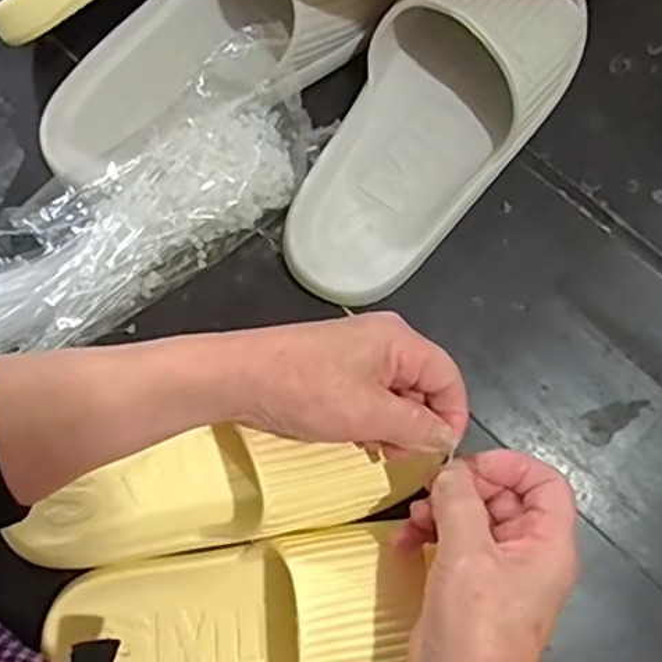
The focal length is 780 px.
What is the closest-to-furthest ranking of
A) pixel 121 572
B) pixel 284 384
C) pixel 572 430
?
pixel 284 384
pixel 121 572
pixel 572 430

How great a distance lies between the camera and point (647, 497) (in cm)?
45.2

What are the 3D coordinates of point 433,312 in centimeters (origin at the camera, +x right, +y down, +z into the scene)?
(6.2, -1.1, 46.9)

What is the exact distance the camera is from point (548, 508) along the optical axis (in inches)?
13.67

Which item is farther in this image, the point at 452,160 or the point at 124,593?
the point at 452,160

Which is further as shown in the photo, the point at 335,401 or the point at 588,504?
the point at 588,504

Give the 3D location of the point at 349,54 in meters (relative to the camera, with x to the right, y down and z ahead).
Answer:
(0.012, -0.170, 0.481)

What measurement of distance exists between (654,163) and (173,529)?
36.7cm

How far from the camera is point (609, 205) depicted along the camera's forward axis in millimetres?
486

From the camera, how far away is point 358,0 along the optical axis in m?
0.446

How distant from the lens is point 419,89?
470 mm

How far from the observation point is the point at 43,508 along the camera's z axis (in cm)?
41.8

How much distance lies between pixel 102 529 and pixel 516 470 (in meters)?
0.222

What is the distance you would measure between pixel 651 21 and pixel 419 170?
7.77 inches

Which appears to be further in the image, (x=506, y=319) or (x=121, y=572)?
(x=506, y=319)

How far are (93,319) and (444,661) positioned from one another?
25.6 centimetres

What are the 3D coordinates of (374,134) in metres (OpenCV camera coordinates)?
(0.026, -0.118, 0.467)

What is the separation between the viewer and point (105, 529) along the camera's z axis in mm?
420

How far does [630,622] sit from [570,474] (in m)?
0.088

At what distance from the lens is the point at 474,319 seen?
472 millimetres

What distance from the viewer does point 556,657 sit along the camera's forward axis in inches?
17.09

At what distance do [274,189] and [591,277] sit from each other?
200 millimetres

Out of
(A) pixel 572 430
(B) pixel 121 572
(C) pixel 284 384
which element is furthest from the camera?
(A) pixel 572 430
